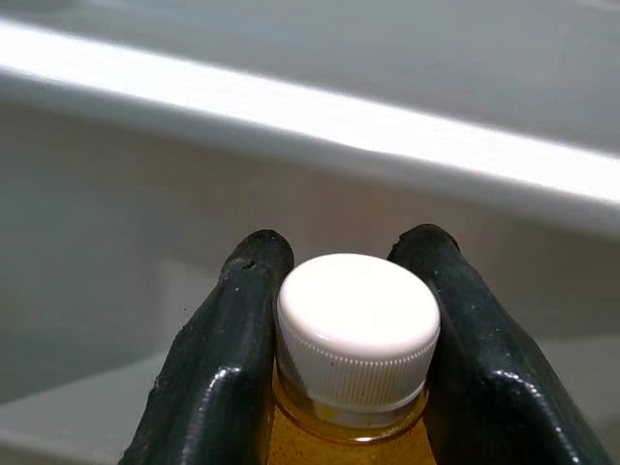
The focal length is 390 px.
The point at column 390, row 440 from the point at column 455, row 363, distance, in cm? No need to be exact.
2

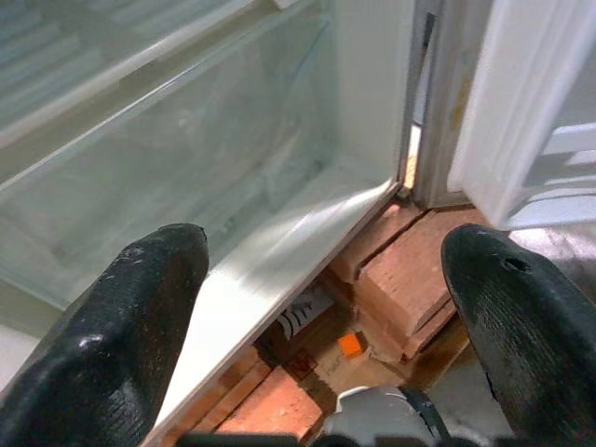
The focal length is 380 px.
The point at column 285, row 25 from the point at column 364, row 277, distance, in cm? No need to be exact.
30

